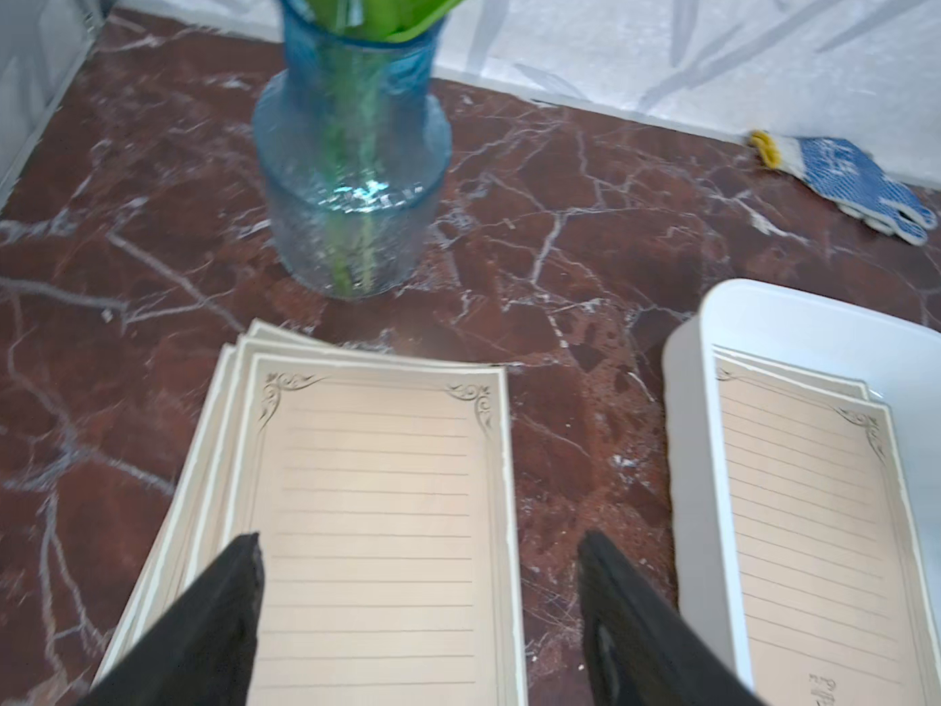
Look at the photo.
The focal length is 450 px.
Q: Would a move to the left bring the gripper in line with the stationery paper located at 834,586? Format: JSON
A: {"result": false}
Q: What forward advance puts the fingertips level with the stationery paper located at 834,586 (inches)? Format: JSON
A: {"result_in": 5.5}
